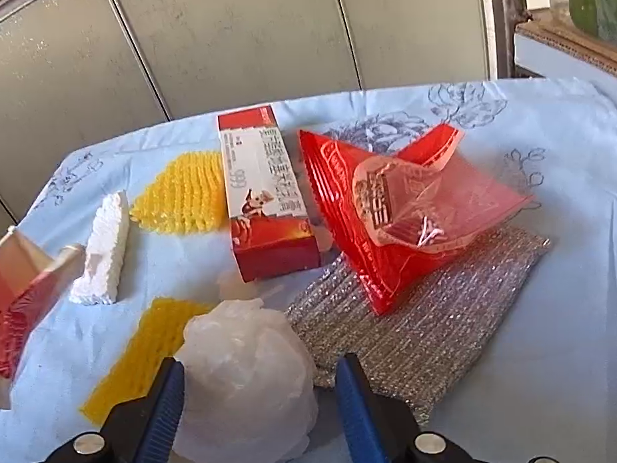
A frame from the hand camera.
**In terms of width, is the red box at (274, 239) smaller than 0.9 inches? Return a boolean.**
False

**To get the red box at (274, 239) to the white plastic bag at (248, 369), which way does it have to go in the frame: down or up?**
Down.

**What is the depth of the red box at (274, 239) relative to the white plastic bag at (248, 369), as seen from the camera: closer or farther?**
Farther.

